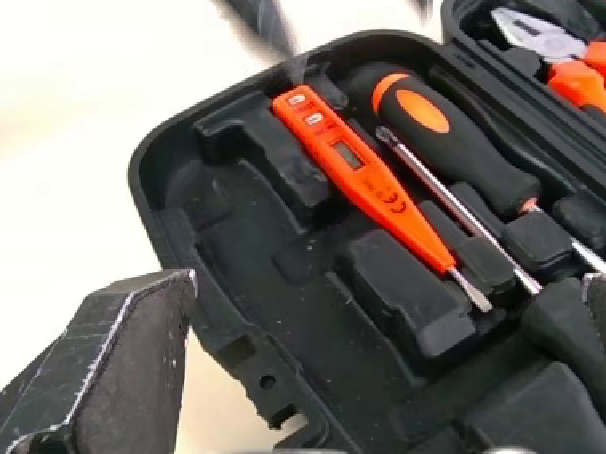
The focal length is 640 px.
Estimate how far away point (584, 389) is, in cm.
17.9
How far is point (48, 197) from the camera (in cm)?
26.9
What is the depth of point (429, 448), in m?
0.182
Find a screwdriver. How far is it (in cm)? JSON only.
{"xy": [344, 155], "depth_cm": 23.5}
